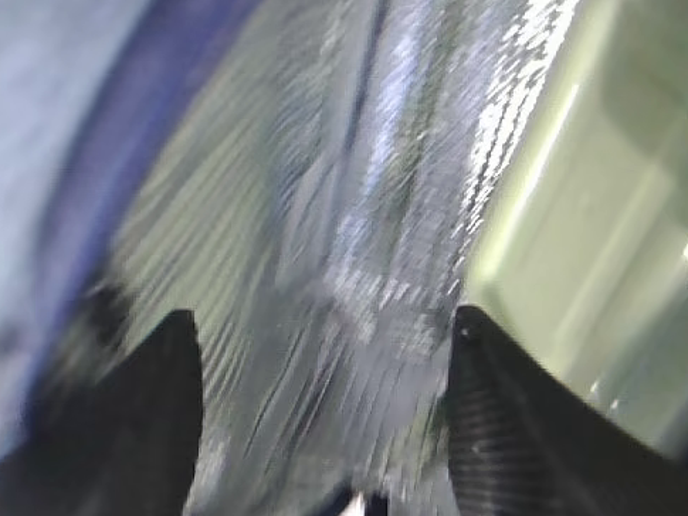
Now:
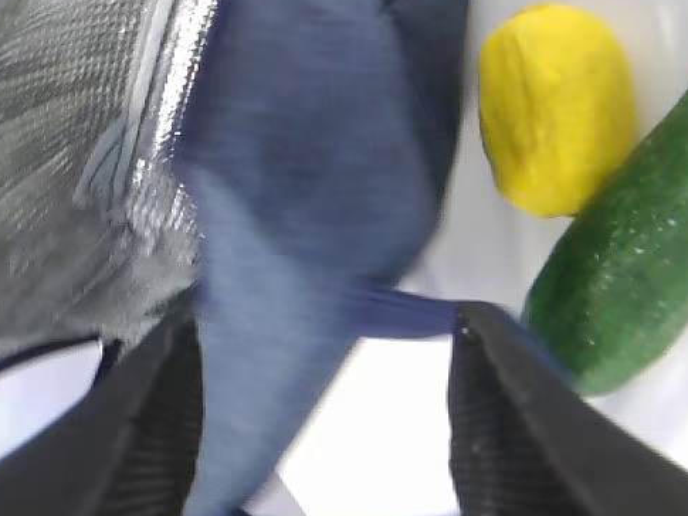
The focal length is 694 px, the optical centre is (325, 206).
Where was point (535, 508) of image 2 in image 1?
on the gripper
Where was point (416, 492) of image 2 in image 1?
out of view
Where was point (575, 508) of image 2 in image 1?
on the gripper
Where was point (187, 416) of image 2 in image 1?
on the gripper
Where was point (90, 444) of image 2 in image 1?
on the gripper
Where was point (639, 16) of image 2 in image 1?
out of view
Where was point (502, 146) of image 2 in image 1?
out of view
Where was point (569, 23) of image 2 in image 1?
out of view
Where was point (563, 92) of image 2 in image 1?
out of view
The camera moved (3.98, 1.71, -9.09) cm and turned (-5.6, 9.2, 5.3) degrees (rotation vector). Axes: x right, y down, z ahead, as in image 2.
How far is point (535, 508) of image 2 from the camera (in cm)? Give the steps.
Match in image 1: it moves with the camera, so can't triangulate
Estimated depth ≈ 7.7 cm
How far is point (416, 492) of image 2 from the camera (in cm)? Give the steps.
Match in image 1: out of view, so can't triangulate
Estimated depth ≈ 32.6 cm
